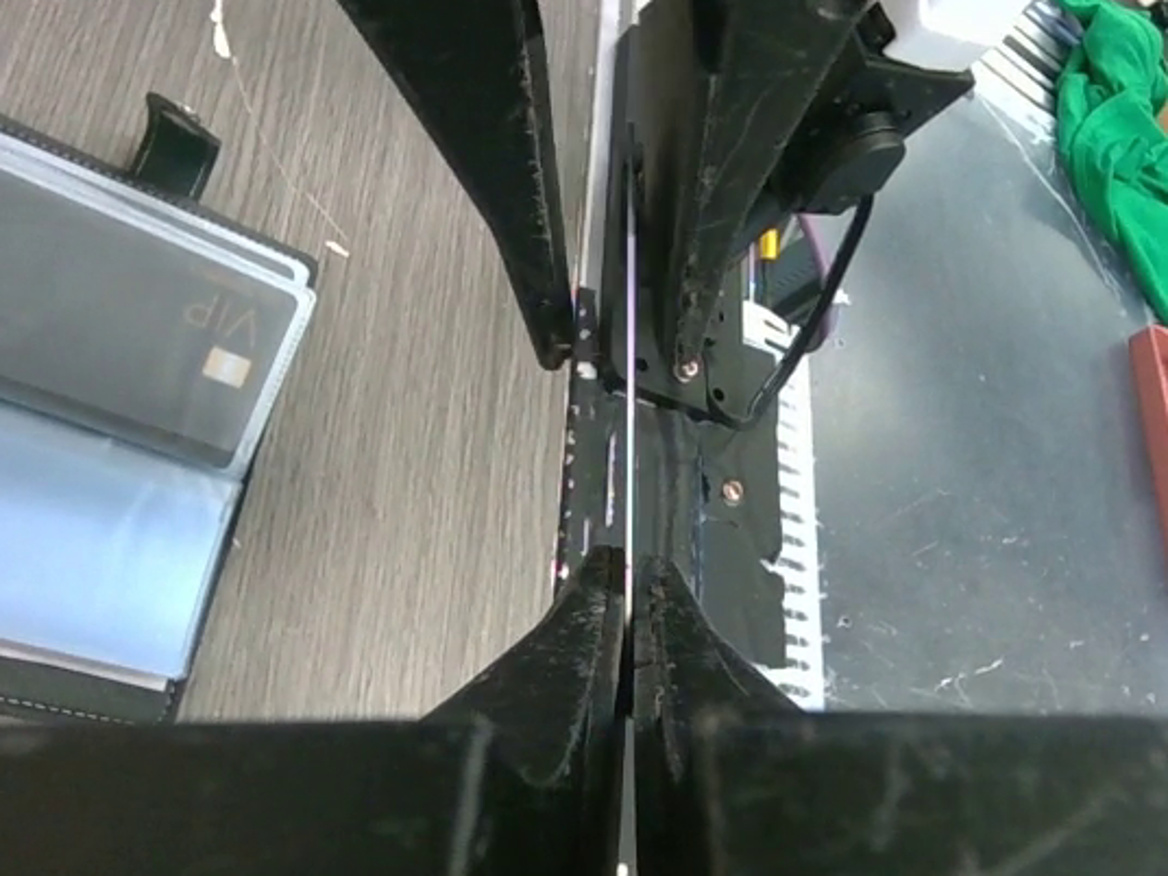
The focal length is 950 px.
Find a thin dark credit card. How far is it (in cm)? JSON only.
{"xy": [59, 310], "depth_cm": 23.9}
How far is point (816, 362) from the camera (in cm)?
46.1
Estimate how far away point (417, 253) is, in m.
0.346
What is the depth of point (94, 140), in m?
0.288
